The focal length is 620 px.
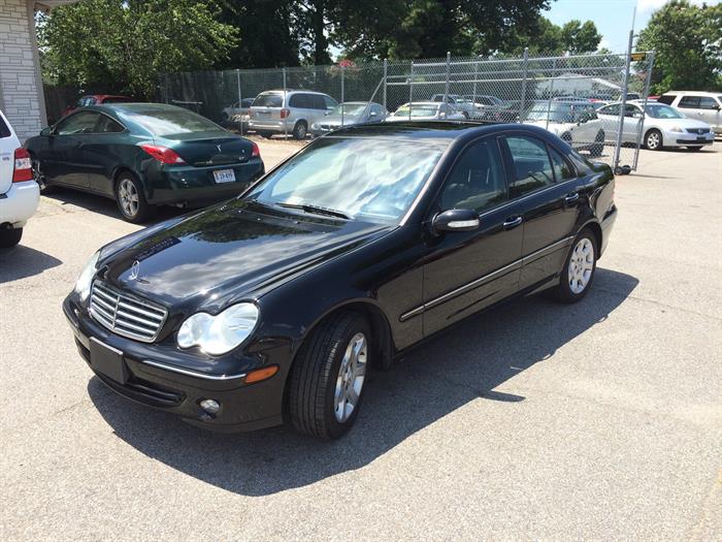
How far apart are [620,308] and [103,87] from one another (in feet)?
77.0

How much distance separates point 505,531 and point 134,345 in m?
1.86

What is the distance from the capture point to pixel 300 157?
466cm

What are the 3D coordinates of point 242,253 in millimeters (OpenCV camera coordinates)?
(-634, -94, 3348)

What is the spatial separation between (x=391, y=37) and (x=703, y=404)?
3451 cm

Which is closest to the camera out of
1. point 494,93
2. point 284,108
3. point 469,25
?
point 494,93

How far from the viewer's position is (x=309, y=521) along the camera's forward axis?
2.61m

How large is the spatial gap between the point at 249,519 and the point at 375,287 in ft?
4.20

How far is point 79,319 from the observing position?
332cm

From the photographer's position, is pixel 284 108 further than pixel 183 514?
Yes

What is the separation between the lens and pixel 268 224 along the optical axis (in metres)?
3.78

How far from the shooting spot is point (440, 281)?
373 centimetres

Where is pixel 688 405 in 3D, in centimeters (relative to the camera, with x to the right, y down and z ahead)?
(191, 78, 364)

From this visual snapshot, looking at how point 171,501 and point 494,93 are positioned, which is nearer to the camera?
point 171,501

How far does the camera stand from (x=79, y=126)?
8.57 m

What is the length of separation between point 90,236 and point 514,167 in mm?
5068

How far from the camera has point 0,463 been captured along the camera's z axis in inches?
117

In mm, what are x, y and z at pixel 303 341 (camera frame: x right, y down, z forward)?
(-270, 331, 2941)

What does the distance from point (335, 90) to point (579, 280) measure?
17.5 m

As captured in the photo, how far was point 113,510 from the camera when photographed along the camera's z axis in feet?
8.73

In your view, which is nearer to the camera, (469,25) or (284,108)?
(284,108)

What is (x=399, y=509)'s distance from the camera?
2691mm

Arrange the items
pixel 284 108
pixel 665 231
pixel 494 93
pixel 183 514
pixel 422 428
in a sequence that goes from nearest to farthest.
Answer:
pixel 183 514, pixel 422 428, pixel 665 231, pixel 494 93, pixel 284 108
